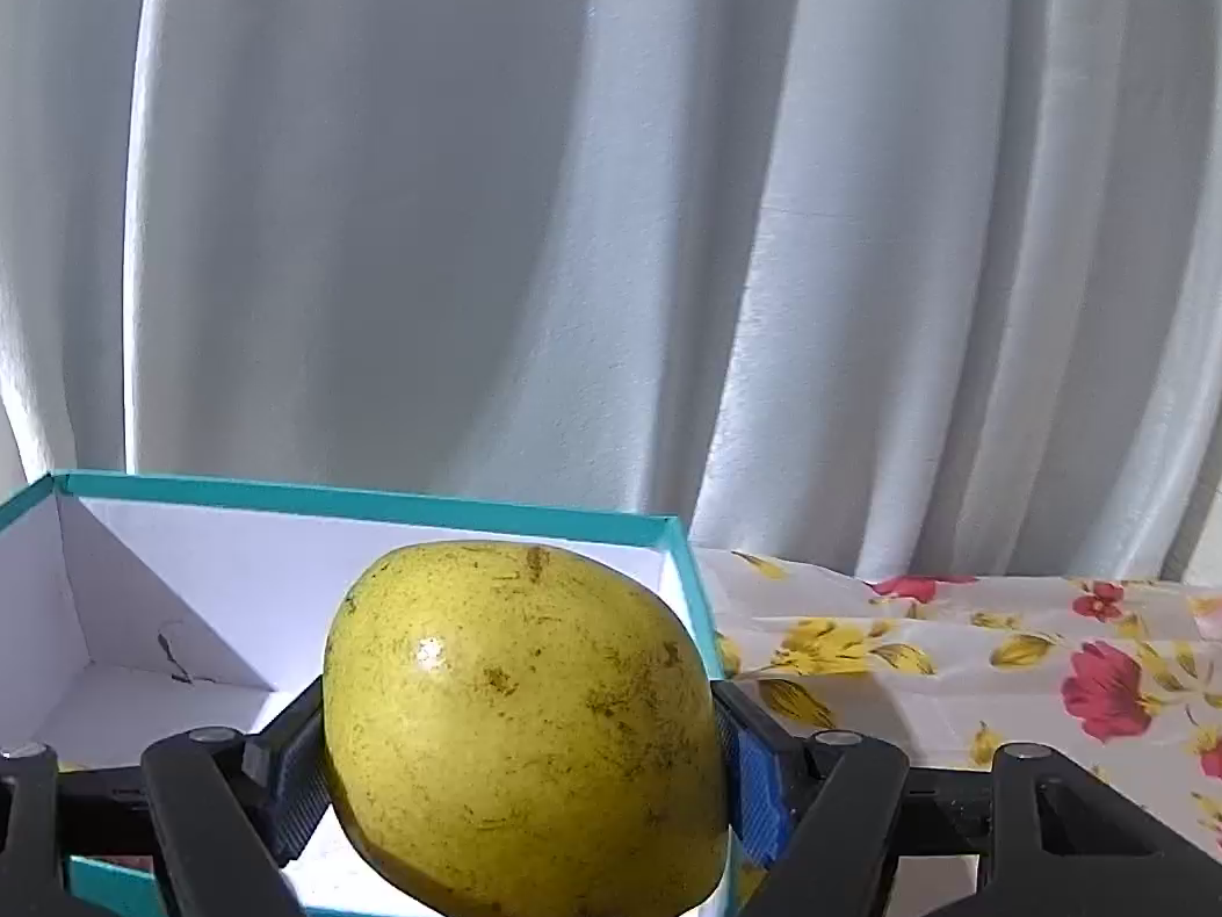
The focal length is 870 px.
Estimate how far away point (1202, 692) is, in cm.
38.9
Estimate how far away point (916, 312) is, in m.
0.456
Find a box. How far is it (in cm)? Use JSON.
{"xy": [101, 616], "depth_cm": 39.3}
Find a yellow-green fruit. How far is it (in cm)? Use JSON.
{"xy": [520, 726], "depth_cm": 10.0}
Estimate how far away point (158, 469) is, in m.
0.470
